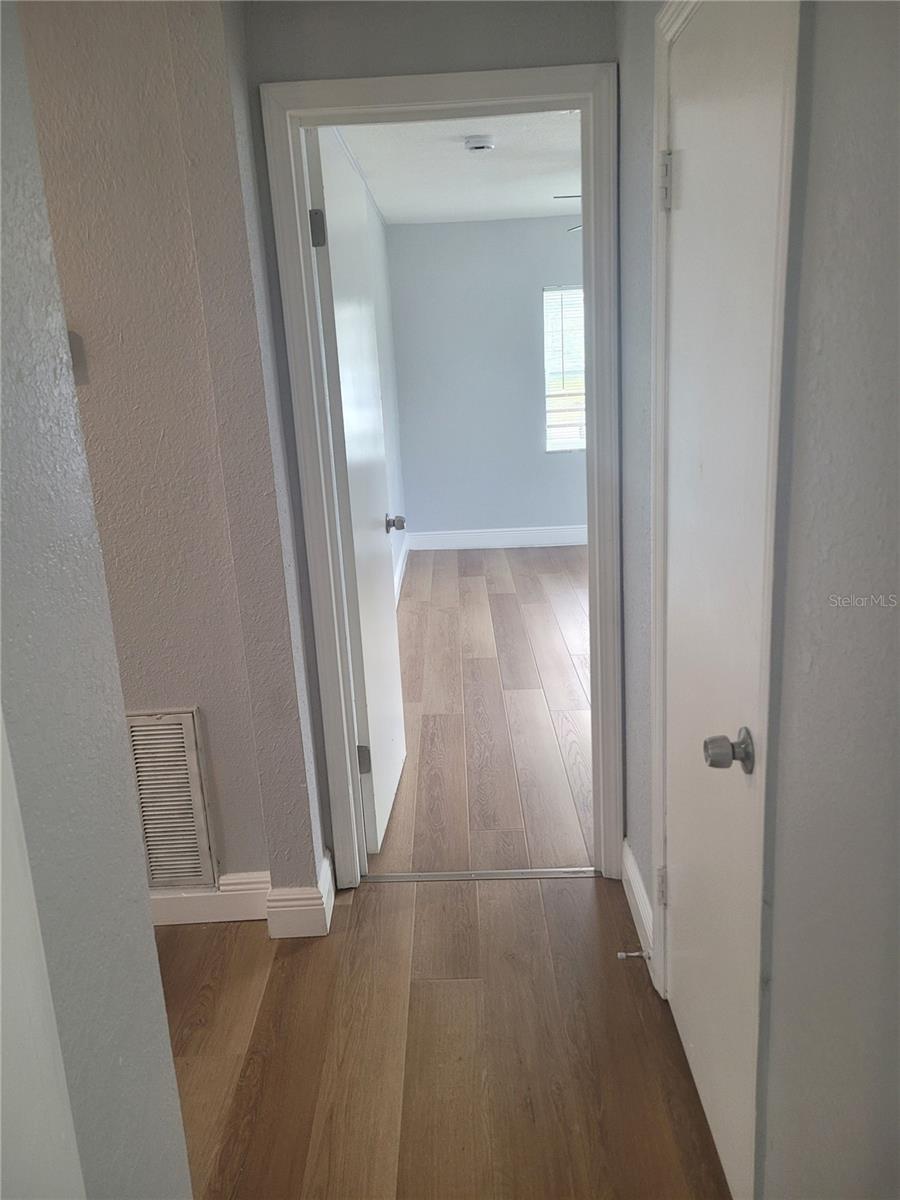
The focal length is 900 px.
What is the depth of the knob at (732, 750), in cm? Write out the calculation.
Opposite edges: (702, 751), (754, 751)
True span ≈ 7.8 cm
Span in the image = 754 − 702 = 52 px
Distance from the camera = focal length × true span ÷ span in the image = 900 × 7.8 ÷ 52 = 135.0 cm
